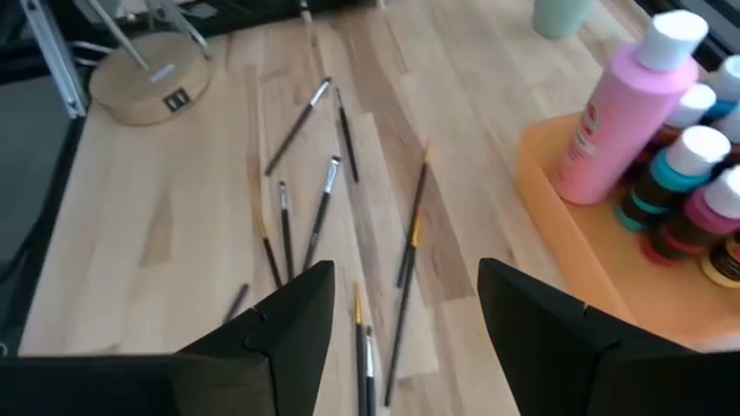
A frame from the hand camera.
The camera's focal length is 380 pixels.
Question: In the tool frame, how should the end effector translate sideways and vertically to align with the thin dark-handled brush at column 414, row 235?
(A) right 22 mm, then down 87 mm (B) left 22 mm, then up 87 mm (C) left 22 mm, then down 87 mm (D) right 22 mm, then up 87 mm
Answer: A

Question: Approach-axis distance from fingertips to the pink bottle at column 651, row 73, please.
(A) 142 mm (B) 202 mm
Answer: A

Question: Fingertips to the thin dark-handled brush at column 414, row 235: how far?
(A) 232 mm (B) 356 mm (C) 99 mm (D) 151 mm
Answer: A

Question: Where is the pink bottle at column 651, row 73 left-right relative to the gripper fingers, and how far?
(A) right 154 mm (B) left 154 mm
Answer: A

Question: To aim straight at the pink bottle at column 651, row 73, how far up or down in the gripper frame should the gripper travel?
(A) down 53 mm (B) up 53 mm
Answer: B

